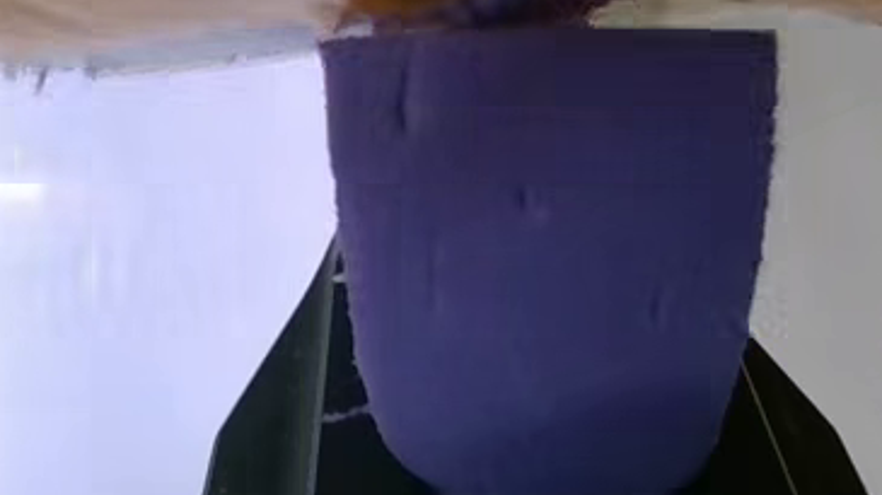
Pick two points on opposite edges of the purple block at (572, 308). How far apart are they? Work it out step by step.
Actual size ≈ 2.5 cm
Edges: (354, 316), (750, 303)
Size in pixels = √((750 − 354)² + (316 − 303)²) = 396 px
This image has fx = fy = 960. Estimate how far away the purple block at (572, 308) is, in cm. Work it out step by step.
Depth = focal length × actual size ÷ size in pixels = 960 × 2.5 ÷ 396 = 6.1 cm
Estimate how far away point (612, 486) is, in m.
0.063
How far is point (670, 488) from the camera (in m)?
0.065
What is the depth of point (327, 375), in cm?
6.5
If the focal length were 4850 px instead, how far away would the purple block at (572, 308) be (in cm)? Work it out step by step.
Depth = focal length × actual size ÷ size in pixels = 4850 × 2.5 ÷ 396 = 30.6 cm
